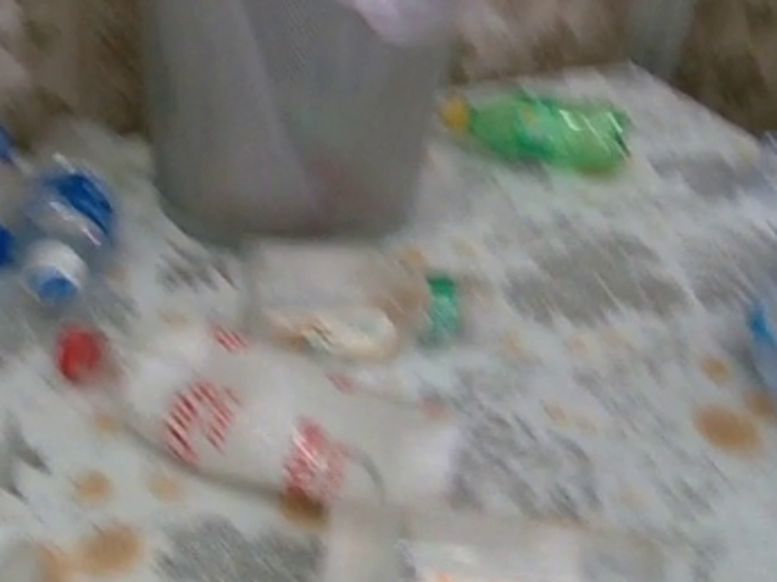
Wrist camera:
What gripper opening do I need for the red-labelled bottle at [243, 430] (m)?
0.072 metres
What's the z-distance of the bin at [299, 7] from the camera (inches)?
20.3 inches
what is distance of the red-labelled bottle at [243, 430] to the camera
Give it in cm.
44.8 centimetres
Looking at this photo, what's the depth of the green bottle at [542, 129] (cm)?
76.1 centimetres
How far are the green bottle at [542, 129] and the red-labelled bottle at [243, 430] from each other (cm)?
41.9 centimetres
